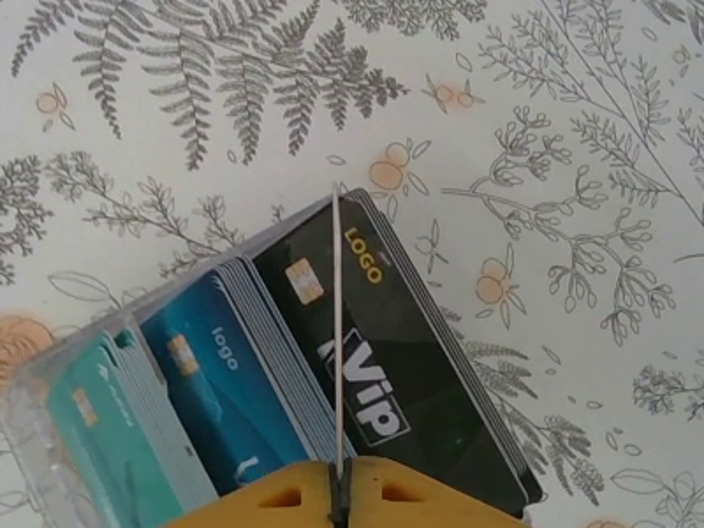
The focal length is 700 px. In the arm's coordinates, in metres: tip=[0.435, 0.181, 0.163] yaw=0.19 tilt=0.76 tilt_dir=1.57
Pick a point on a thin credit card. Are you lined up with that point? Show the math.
Thin credit card: at (412, 414)
Where the gripper would land if lowered vertically: (264, 468)
Gap right in the picture: about 0.032 m
Gap up in the picture: about 0.014 m
Picture right, in the arm's axes = (cos(yaw), sin(yaw)) = (cos(0.19), sin(0.19)) = (0.982, 0.189)
Picture up, in the arm's axes = (-sin(yaw), cos(yaw)) = (-0.189, 0.982)
Move = gap right * picture right + gap up * picture up = 0.032 * (0.982, 0.189) + 0.014 * (-0.189, 0.982) = (0.029, 0.020) m
Target = tip + move = (0.435, 0.181) + (0.029, 0.020) = (0.464, 0.201) m
Length of the move = sqrt(0.029^2 + 0.020^2) = 0.035 m
Lined up (within 0.02 m)? 0.035 >= 0.02, so no
